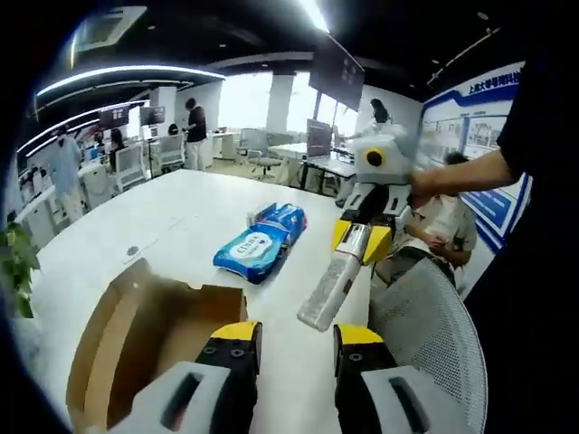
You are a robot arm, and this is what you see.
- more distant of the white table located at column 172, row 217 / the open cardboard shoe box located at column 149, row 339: The white table.
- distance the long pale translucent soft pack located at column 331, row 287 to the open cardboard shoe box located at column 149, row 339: 0.285 m.
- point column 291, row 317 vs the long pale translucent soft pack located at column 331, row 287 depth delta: 0.147 m.
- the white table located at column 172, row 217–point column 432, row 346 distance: 0.745 m.
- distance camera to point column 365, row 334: 0.089 m.
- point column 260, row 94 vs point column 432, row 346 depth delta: 3.440 m.
